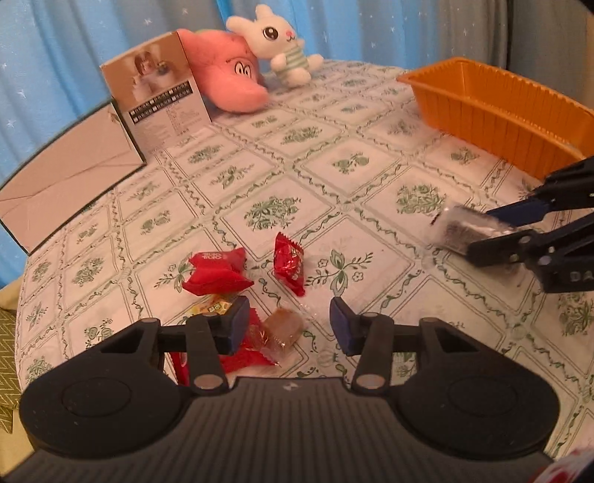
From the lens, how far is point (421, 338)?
0.267ft

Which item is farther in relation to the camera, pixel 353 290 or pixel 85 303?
pixel 85 303

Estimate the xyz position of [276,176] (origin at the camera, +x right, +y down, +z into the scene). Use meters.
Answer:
(-0.015, -0.062, 0.291)

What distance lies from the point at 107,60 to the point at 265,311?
72.5cm

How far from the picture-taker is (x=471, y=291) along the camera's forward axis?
0.163m

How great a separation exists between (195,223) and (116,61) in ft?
0.987

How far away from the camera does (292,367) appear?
0.522ft

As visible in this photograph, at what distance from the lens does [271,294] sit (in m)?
0.198

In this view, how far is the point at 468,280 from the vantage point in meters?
0.169

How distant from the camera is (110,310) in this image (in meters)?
0.214

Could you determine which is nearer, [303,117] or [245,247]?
[245,247]

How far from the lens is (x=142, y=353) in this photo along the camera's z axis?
67 millimetres

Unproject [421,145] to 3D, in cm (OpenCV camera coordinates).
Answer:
(15.2, -10.3, 28.4)

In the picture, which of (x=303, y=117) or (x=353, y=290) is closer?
(x=353, y=290)

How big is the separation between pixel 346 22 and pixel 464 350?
929 mm

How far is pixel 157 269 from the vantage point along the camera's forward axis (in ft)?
0.777

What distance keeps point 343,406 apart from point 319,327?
125 millimetres
